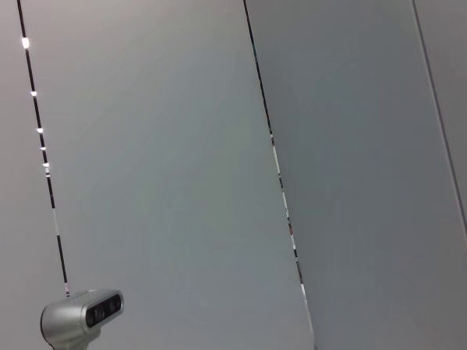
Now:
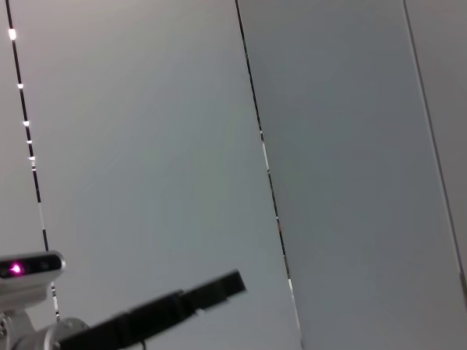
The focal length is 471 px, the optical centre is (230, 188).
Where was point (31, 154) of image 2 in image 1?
[45, 161]
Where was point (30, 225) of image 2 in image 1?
[44, 231]
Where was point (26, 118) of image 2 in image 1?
[39, 125]
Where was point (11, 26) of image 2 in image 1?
[24, 35]
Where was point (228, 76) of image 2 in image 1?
[238, 81]
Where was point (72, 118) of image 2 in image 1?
[85, 125]
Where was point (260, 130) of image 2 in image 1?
[271, 134]
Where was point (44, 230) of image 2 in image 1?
[58, 236]
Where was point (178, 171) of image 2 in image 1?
[190, 175]
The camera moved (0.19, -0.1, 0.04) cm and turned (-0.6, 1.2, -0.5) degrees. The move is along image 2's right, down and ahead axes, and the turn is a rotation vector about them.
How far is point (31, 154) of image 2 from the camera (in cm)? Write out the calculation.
Match in image 1: (45, 161)
Lens distortion: small
Without the rotation = (45, 161) rotated by (0.6, -1.2, 0.5) degrees = (34, 154)
Shift in x = 34 - 31 = 3 px, too small to triangulate
Depth ≈ 73.7 cm
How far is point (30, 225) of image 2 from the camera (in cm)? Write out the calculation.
Match in image 1: (44, 231)
Lens distortion: small
Without the rotation = (44, 231) rotated by (0.6, -1.2, 0.5) degrees = (32, 225)
Shift in x = 32 - 30 = 2 px, too small to triangulate
Depth ≈ 72.3 cm
